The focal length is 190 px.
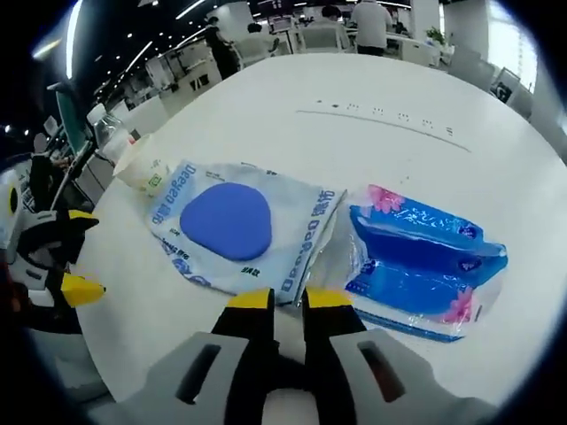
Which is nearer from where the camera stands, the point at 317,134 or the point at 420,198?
the point at 420,198

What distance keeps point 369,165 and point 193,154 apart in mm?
265

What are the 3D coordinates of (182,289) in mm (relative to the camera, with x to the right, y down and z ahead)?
(-98, 76, 147)

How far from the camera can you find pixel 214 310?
0.132 meters

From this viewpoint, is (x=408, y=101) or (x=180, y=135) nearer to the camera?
(x=408, y=101)

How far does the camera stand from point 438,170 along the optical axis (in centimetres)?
16.0

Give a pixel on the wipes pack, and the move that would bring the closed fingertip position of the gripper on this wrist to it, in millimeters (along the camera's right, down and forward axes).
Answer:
[244,229], offset (-47, -39, 28)

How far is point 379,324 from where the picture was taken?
0.336 ft

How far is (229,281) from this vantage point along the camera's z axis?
141 mm

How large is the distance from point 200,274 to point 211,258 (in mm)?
19

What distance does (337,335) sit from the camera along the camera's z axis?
6.3cm

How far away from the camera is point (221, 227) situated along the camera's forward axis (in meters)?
0.162

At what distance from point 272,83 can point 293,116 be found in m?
0.228

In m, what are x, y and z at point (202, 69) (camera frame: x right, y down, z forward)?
(-1.967, -3.314, 3.164)

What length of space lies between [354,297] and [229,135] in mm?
285

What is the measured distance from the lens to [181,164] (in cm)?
22.1

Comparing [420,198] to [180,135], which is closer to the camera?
[420,198]

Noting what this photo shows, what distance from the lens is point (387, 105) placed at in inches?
9.88
